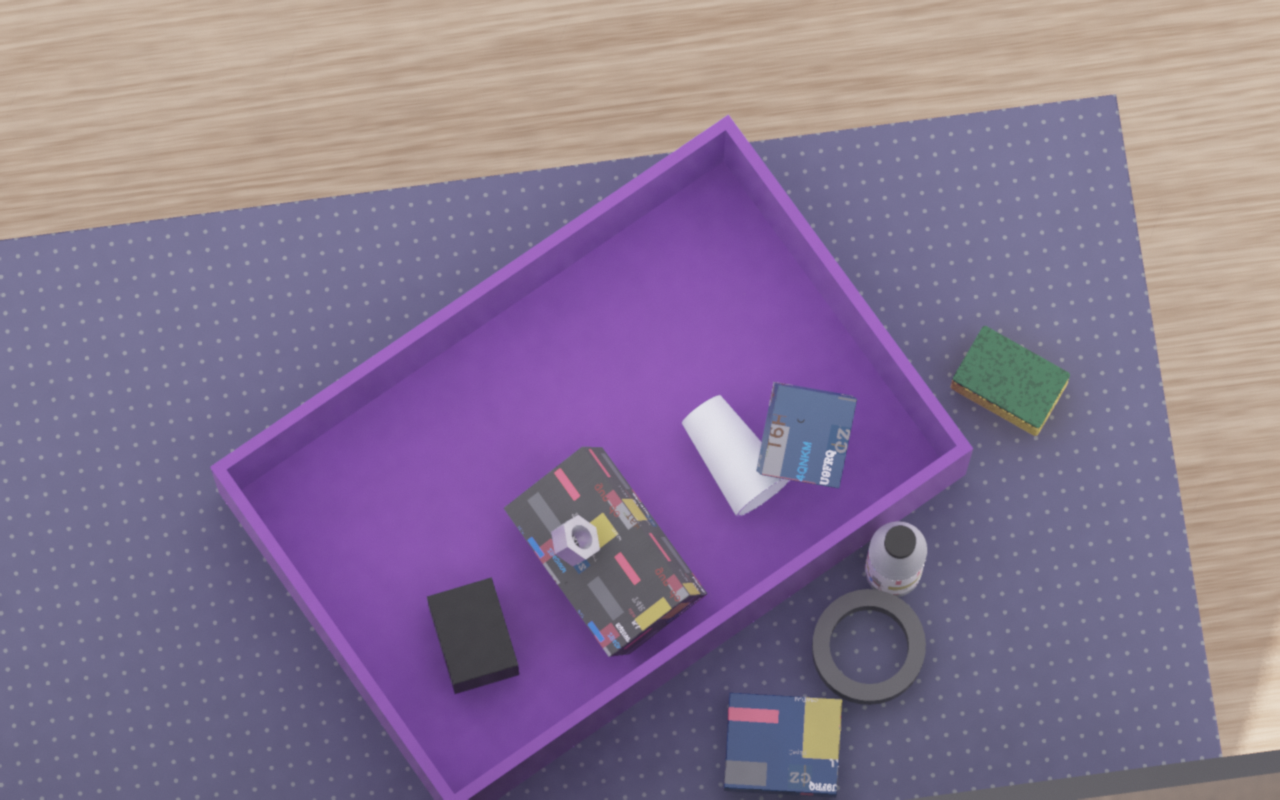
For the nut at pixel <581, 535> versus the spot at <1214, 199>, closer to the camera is the nut at pixel <581, 535>.
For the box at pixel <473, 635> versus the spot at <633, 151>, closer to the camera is the box at pixel <473, 635>.
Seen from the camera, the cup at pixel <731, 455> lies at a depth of 5.44 meters.
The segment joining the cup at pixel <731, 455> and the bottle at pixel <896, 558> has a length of 0.20 meters.
